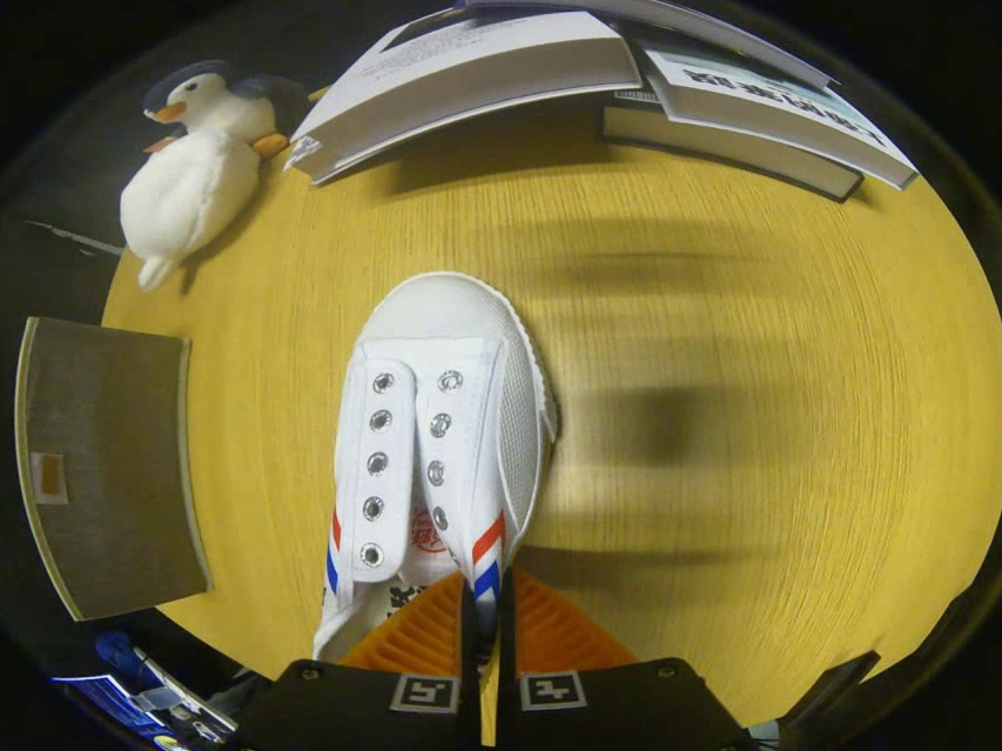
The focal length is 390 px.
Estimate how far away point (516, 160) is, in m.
0.172
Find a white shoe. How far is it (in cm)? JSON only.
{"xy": [449, 411], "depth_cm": 13.7}
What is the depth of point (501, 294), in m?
0.161
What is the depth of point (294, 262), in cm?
21.2
